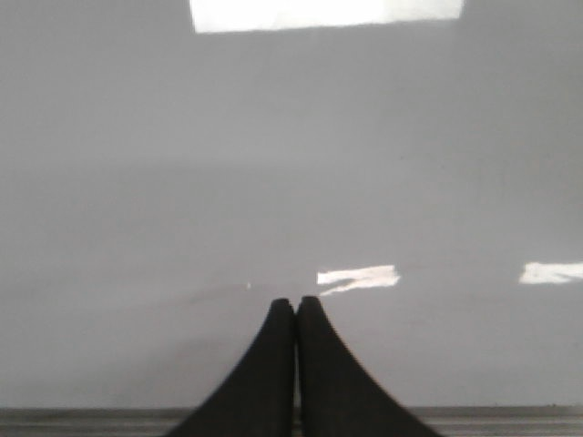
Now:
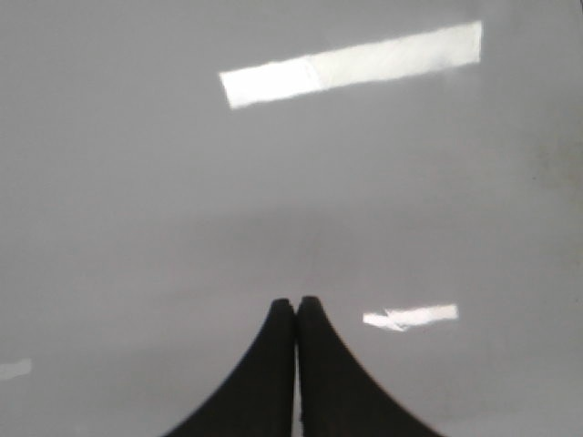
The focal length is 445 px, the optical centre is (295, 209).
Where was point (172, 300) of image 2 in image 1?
[70, 84]
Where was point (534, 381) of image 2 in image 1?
[525, 234]
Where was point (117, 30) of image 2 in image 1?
out of view
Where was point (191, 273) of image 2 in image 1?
[100, 51]
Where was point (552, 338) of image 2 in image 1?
[556, 184]
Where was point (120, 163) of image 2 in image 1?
out of view
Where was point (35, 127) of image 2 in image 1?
out of view
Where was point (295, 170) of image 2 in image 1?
out of view
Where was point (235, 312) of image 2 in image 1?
[157, 111]
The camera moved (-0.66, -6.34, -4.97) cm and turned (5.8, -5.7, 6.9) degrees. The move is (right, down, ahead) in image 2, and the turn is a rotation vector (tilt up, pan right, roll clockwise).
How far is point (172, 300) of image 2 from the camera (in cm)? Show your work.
Same point in image 1: (70, 84)
Lens distortion: small
Corrected for the turn = (70, 84) rotated by (-5.8, 5.7, -6.9) degrees = (117, 159)
Disparity in y = 159 − 300 = -141 px
Pixels from centre = 159 − 209 = -50 px
Depth = (focal length × move down − pixels from centre × move ahead) ÷ disparity = (445 × (-6.34) − (-50) × (-4.97)) ÷ (-141) = (-2821.3 − 248.5) ÷ (-141) = -3069.8 ÷ (-141) = 21.8 cm
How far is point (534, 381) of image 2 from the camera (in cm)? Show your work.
Same point in image 1: (525, 234)
Lens distortion: small
Corrected for the turn = (525, 234) rotated by (-5.8, 5.7, -6.9) degrees = (591, 250)
Disparity in y = 250 − 381 = -131 px
Pixels from centre = 250 − 209 = 41 px
Depth = (focal length × move down − pixels from centre × move ahead) ÷ disparity = (445 × (-6.34) − 41 × (-4.97)) ÷ (-131) = (-2821.3 − (-203.77)) ÷ (-131) = -2617.53 ÷ (-131) = 20.0 cm
